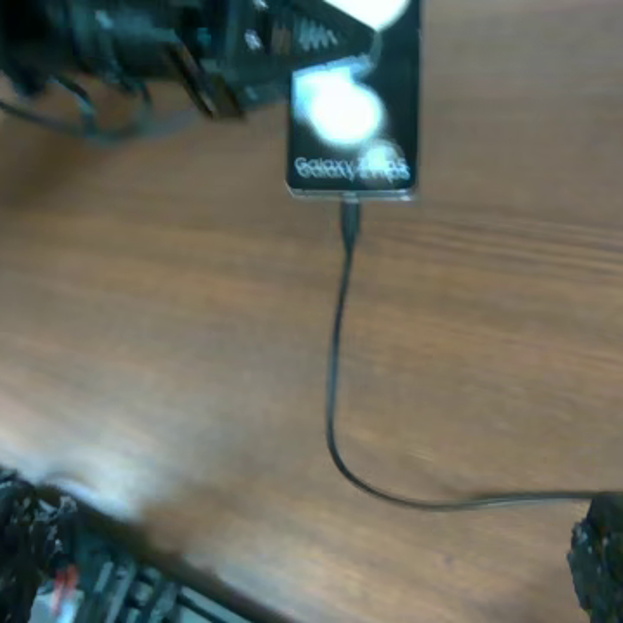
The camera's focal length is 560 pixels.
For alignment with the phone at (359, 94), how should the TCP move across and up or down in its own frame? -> Right by 0.021 m / up by 0.051 m
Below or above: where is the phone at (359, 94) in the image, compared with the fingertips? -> Above
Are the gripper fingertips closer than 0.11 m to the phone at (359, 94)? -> No
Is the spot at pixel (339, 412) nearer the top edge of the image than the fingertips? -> Yes
